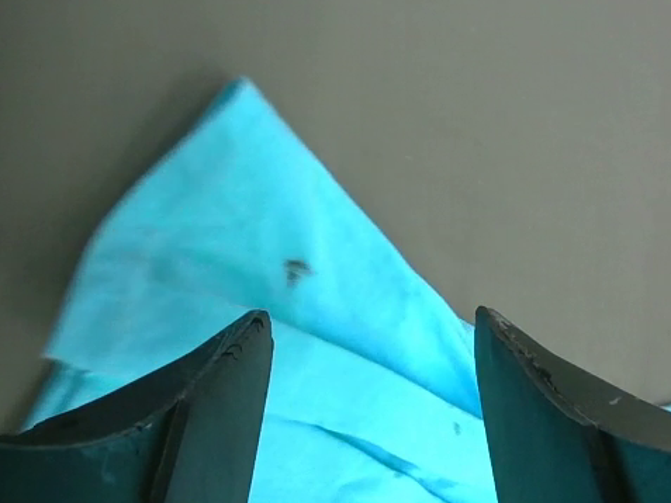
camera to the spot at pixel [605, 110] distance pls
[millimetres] Looks like 404 mm.
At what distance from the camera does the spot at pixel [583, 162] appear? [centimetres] Close to 38.3 cm.
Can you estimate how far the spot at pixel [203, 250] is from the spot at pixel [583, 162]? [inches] Around 11.6 in.
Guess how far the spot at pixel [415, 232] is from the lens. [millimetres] I'd say 283 mm.
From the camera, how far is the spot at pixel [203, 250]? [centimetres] 20.6 cm or so.
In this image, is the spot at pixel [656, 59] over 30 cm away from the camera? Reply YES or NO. YES
